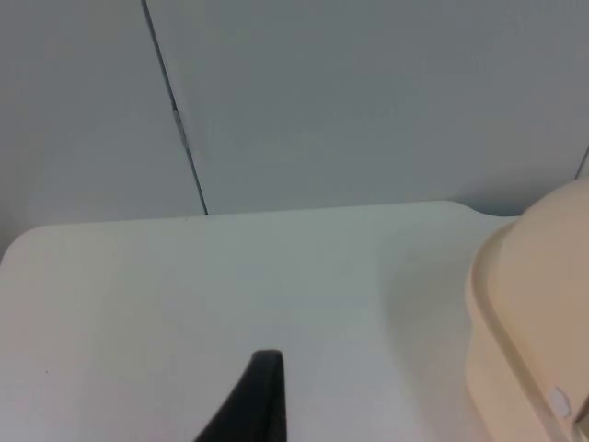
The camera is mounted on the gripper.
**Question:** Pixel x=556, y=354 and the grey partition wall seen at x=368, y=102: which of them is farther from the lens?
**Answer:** grey partition wall seen at x=368, y=102

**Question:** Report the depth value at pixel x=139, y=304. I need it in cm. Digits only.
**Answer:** 54.8

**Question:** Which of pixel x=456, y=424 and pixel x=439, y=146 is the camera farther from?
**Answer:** pixel x=439, y=146

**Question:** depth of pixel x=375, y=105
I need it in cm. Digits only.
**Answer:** 51.4

